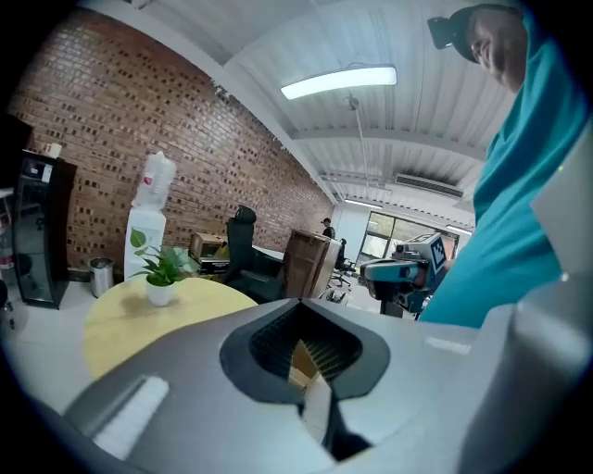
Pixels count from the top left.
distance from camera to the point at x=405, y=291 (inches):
8.0
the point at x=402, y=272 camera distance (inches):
7.6
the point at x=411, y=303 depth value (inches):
7.7
